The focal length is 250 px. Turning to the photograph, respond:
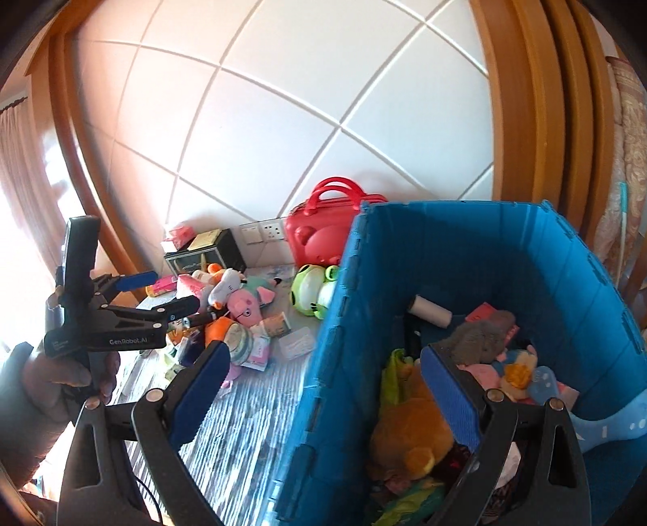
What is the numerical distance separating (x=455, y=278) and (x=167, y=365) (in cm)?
82.3

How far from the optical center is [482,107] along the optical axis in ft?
1.58

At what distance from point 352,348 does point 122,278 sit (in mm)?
275

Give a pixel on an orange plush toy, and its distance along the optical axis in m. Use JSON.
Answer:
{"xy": [409, 437], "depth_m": 0.222}

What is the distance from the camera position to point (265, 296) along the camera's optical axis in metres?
0.71

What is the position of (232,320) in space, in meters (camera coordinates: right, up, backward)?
(-0.249, -0.127, -0.650)

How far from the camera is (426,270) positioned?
20.36 inches

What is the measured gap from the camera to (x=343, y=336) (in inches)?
9.36

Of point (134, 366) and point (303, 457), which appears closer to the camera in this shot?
point (303, 457)

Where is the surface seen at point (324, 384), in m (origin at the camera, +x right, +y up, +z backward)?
(0.002, -0.093, -0.196)

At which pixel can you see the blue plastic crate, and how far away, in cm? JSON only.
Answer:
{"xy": [324, 364], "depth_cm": 21.0}

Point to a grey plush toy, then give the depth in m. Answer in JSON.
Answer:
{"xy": [481, 336], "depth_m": 0.405}

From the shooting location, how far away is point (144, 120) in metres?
0.61

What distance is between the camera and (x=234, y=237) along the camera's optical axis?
897 mm

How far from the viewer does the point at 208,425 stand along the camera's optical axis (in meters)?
0.47

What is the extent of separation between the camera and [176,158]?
0.71 metres

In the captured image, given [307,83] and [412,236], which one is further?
[307,83]

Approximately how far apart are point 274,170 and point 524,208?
689mm

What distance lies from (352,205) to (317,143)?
22.0 cm

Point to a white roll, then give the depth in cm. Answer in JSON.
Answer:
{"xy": [430, 314], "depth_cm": 52.5}
